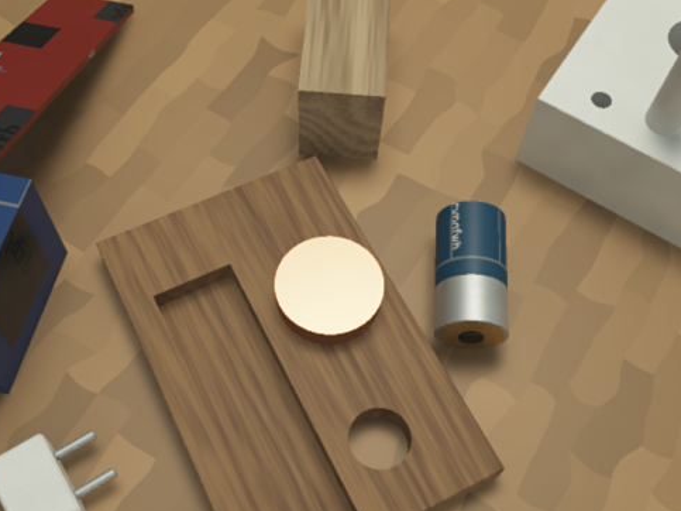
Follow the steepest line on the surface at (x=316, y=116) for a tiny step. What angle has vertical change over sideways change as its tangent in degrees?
90 degrees
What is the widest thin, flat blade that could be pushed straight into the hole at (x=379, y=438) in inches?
1.0 inches
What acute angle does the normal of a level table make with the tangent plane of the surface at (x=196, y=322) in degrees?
90 degrees
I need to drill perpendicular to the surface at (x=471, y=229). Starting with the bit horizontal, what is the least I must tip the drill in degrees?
81 degrees
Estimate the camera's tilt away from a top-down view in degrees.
29 degrees
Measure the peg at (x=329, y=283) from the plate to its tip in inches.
0.5 inches
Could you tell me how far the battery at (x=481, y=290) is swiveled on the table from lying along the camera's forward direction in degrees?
0 degrees
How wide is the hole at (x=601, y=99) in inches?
0.4 inches
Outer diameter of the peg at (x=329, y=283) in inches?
1.9 inches
